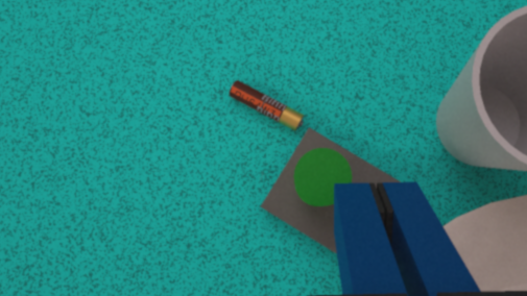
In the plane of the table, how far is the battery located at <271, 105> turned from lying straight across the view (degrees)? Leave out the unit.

29

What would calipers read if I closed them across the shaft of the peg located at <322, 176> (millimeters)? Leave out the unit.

25

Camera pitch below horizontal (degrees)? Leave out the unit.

81

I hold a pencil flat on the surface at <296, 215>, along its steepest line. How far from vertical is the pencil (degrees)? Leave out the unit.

90

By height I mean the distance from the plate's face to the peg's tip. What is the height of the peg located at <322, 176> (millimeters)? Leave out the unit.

46

